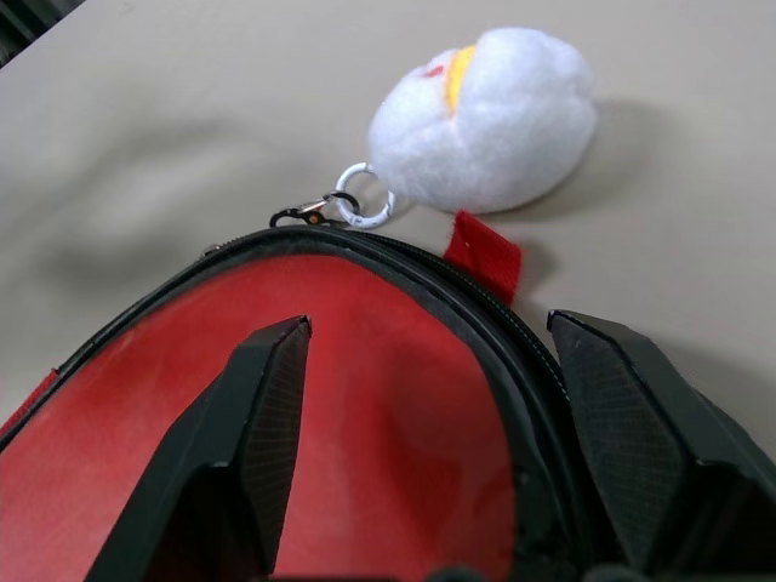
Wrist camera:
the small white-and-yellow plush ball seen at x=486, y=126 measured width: 6.7 cm
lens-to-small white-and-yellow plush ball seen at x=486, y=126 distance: 12.8 cm
